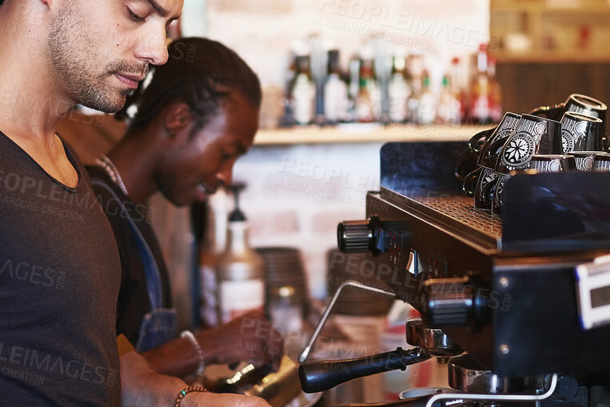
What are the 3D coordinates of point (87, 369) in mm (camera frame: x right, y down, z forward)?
(-281, 215, 1313)

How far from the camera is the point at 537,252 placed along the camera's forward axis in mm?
1014

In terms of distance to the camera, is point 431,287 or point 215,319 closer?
point 431,287

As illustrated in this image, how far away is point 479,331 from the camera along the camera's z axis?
1017mm

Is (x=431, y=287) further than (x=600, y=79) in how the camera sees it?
No

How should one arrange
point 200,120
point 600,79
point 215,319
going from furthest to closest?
point 600,79, point 215,319, point 200,120

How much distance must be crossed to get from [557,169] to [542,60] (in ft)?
18.9

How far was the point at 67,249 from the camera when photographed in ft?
4.21

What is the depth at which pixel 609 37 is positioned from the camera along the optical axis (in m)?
6.93

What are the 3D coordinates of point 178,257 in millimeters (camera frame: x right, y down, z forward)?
(-401, 174, 3213)

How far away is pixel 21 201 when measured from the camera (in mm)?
1231

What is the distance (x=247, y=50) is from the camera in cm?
307

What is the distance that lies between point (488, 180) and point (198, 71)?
1.17 meters

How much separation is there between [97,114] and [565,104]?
1.89 metres

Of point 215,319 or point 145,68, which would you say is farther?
point 215,319

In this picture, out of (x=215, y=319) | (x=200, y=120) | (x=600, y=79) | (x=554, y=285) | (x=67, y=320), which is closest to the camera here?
(x=554, y=285)

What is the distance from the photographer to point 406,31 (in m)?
3.11

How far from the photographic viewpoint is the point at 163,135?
232 cm

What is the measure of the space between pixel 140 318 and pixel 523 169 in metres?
1.09

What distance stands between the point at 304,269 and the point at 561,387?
194 cm

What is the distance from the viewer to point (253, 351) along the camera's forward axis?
2.13m

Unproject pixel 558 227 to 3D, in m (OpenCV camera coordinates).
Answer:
(0.27, 0.03, 1.02)

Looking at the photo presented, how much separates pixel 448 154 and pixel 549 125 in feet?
1.05
